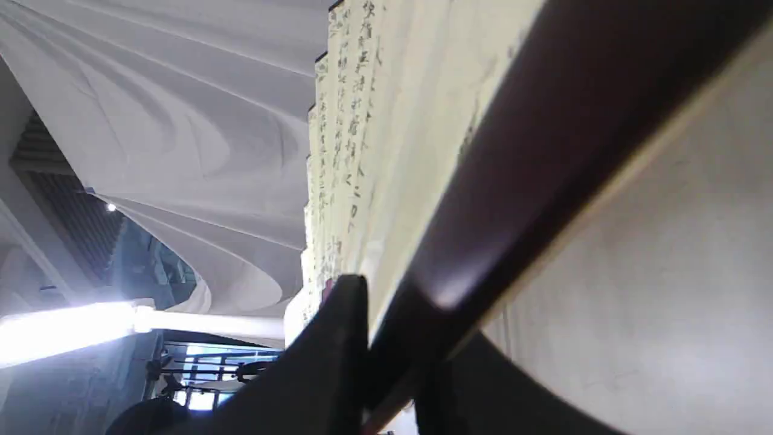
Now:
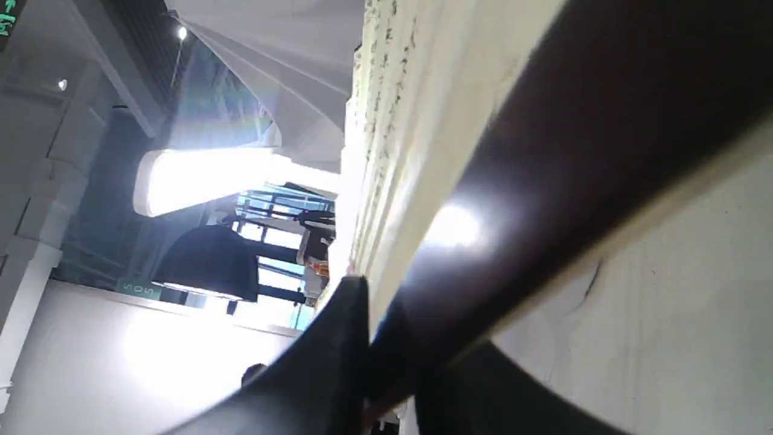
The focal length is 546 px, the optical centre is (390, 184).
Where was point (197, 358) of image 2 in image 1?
out of view
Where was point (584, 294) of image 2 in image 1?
hidden
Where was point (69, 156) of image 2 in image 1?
out of view
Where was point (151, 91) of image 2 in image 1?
[81, 267]
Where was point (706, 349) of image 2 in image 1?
hidden
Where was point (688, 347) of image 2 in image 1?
hidden
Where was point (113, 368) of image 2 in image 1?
out of view
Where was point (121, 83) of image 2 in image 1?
[48, 264]
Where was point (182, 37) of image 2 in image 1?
[112, 209]
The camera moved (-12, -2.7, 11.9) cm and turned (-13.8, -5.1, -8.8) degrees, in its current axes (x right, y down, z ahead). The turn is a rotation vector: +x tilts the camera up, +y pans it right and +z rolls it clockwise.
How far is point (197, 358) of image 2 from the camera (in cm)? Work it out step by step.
Match in image 1: out of view, so can't triangulate
Depth by eye ≈ 372.4 cm
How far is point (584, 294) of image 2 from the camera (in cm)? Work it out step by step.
Match in image 1: hidden, so can't triangulate
Depth by eye ≈ 51.0 cm
